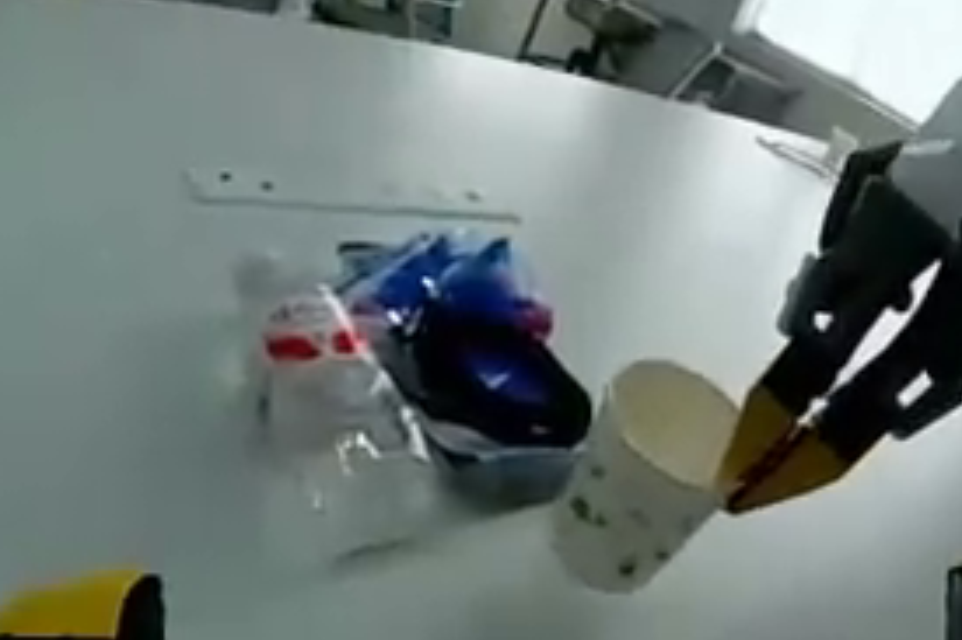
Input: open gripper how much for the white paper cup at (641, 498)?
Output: 5.4 cm.
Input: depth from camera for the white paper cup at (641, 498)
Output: 25.7 cm.
